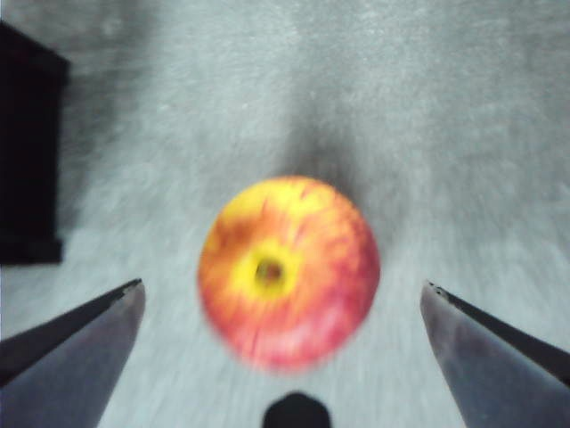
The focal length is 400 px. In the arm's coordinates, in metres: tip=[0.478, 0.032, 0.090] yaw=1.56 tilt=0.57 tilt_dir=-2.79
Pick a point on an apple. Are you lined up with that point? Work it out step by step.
Apple: at (289, 269)
Spot straight below the gripper: (296, 289)
Gap right in the image ≈ -0.002 m
Gap up in the image ≈ 0.007 m
Image right, in the arm's axes = (cos(yaw), sin(yaw)) = (cos(1.56), sin(1.56)) = (0.011, 1.000)
Image up, in the arm's axes = (-sin(yaw), cos(yaw)) = (-1.000, 0.011)
Move = gap right × image right + gap up × image up = -0.002 × (0.011, 1.000) + 0.007 × (-1.000, 0.011) = (-0.007, -0.002) m
Goal = tip + move = (0.478, 0.032) + (-0.007, -0.002) = (0.471, 0.030) m
Distance to move = √((-0.007)² + (-0.002)²) = 0.007 m
Lined up (within 0.02 m)? 0.007 < 0.02, so yes
